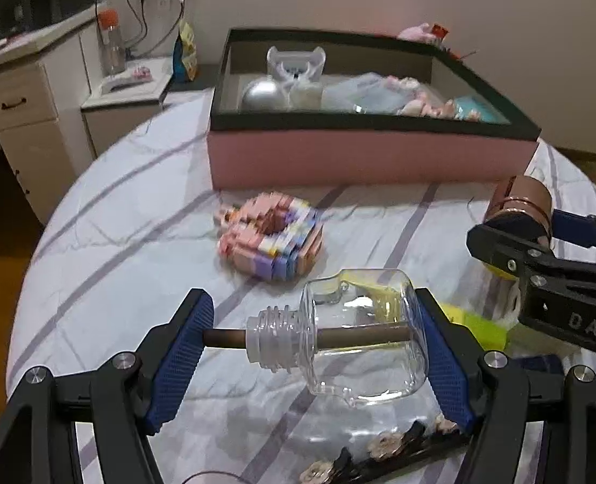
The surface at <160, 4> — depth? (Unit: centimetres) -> ~92.9 cm
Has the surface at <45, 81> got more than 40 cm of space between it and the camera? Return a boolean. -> True
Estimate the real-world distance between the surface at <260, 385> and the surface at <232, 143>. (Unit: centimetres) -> ~14.2 cm
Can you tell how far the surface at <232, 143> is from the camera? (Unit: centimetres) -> ~19.9 cm
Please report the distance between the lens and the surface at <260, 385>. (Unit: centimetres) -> ~13.9 cm
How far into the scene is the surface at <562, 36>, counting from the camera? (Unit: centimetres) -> ~109.2 cm
